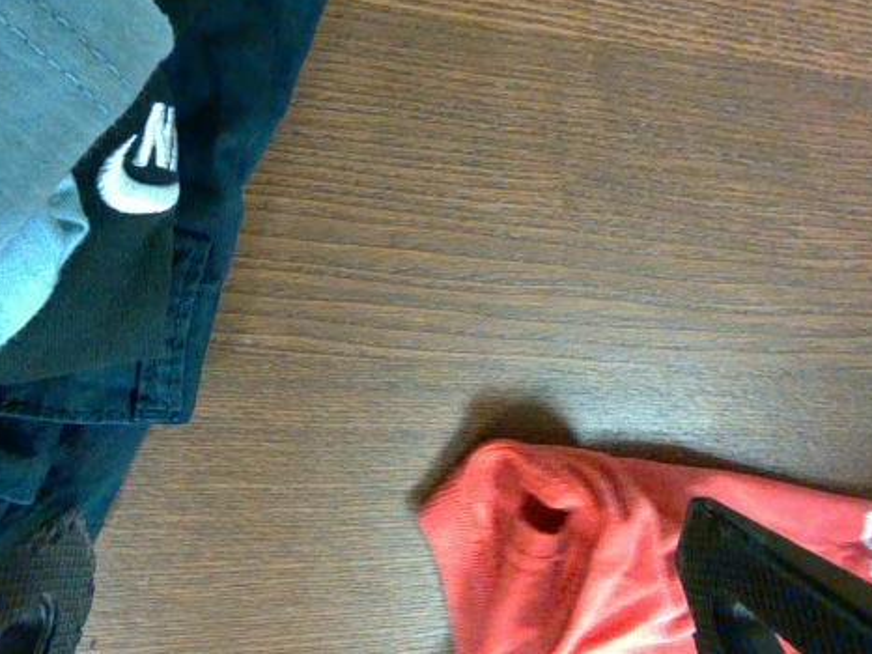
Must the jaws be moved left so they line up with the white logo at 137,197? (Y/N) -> Y
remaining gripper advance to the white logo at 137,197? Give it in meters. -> 0.058 m
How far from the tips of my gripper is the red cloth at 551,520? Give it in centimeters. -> 13.3 cm
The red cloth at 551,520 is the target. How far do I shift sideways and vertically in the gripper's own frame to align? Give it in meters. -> 0.057 m to the right, 0.083 m down
